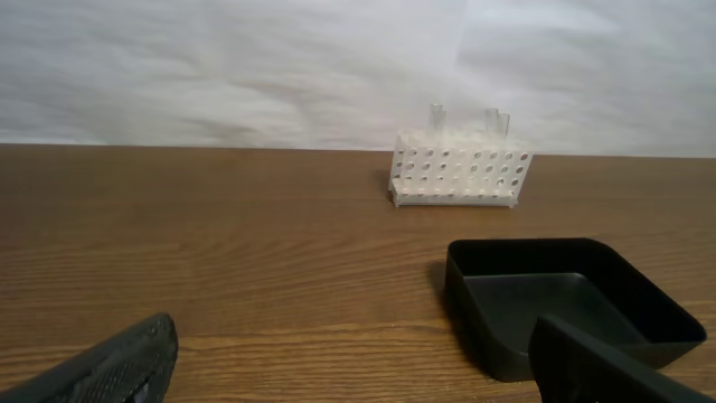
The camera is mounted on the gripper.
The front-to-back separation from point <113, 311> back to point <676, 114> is 40.9 cm.
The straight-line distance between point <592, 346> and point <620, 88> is 78.4 cm.
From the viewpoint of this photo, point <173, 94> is 55.4 cm away.
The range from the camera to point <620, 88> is 66.8 cm.
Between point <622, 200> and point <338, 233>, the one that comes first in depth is point <338, 233>.
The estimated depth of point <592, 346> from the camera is 7.4 cm.
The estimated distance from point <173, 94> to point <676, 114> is 93.8 cm.
